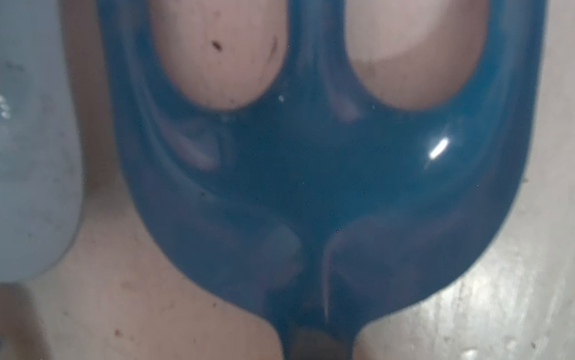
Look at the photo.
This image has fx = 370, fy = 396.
Q1. Any idea how far the spot at (561, 269) is from the spot at (107, 342)?
(A) 32.5 centimeters
(B) 22.1 centimeters
(C) 15.1 centimeters
(D) 10.3 centimeters
A1. D

Q2. Any idea how far the spot at (386, 346) is from the spot at (65, 58)?
(A) 14.7 centimeters
(B) 8.4 centimeters
A2. B

Q3. Any idea how far the spot at (62, 44) is from the spot at (185, 302)?
(A) 3.4 centimeters
(B) 5.1 centimeters
(C) 7.7 centimeters
A3. B

Q4. The spot at (107, 342) and the spot at (62, 44): which one is nearer to the camera?
(A) the spot at (62, 44)
(B) the spot at (107, 342)
A4. A

Q5. From the camera, how far is the spot at (561, 269)?
(A) 14.0 centimeters
(B) 7.4 centimeters
A5. B

Q6. Depth of the spot at (65, 58) from the viewer?
(A) 6.7 centimeters
(B) 3.3 centimeters
A6. A

Q7. the depth at the spot at (185, 302)?
(A) 4.4 centimeters
(B) 8.4 centimeters
(C) 2.3 centimeters
A7. B

